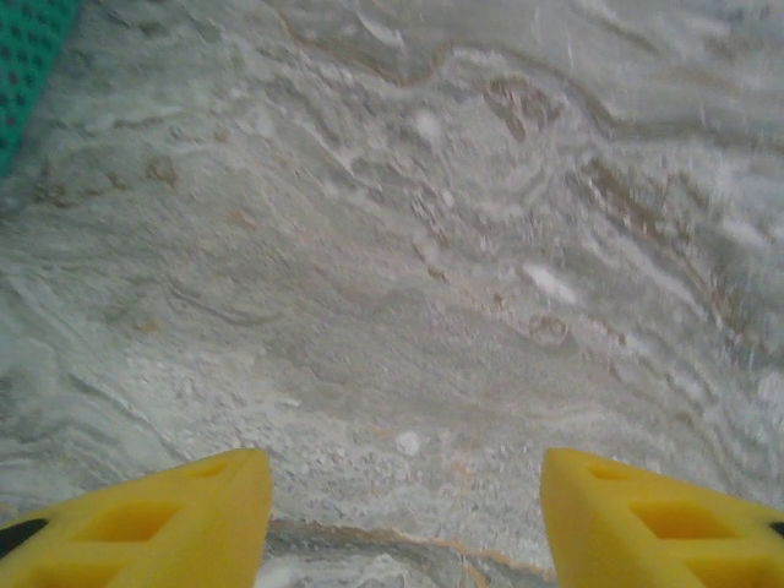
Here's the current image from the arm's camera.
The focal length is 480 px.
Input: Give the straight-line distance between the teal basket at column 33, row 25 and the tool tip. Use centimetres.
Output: The gap is 23.6 centimetres.
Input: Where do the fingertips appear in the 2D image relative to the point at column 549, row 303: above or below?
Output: The fingertips appear below the point at column 549, row 303 in the 2D image.
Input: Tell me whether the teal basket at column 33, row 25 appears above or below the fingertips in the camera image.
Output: In the camera image, the teal basket at column 33, row 25 is above the fingertips.
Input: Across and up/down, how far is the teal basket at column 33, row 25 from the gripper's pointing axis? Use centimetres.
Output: It's 15.4 centimetres to the left and 8.7 centimetres up in the gripper's frame.
